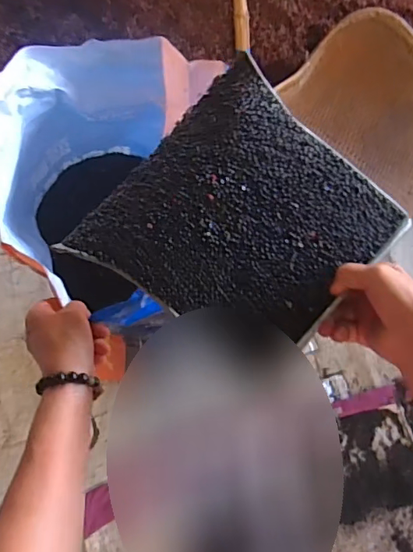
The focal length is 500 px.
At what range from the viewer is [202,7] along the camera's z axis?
1.409 m

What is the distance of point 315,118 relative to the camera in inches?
59.65

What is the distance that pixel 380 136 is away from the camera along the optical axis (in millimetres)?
1492

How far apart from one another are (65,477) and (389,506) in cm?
107.4

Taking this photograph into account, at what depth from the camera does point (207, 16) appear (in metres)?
1.422

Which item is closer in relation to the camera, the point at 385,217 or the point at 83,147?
the point at 385,217

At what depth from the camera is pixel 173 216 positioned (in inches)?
17.38

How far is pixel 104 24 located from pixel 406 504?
1.523 metres

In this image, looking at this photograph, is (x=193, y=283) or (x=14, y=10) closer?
(x=193, y=283)

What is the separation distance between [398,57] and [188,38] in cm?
60.6

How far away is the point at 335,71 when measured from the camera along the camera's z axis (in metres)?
1.456

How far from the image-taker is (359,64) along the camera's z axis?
1440mm

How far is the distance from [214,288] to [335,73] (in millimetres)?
1249

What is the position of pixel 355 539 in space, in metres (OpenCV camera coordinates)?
(0.354, 0.624, 1.180)

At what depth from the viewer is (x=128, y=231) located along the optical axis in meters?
0.445

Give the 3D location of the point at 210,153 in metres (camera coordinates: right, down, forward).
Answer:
(0.003, -0.112, 0.457)

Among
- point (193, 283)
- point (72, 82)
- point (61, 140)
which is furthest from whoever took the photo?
point (61, 140)

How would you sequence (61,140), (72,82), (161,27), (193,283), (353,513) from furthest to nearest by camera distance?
(161,27)
(353,513)
(61,140)
(72,82)
(193,283)

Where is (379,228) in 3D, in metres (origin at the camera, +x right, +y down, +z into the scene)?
(0.154, -0.043, 0.442)

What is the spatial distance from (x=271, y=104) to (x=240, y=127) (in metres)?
0.041

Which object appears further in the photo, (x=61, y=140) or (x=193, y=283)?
(x=61, y=140)

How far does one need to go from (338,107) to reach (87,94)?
3.295ft

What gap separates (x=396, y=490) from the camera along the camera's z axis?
123.0cm
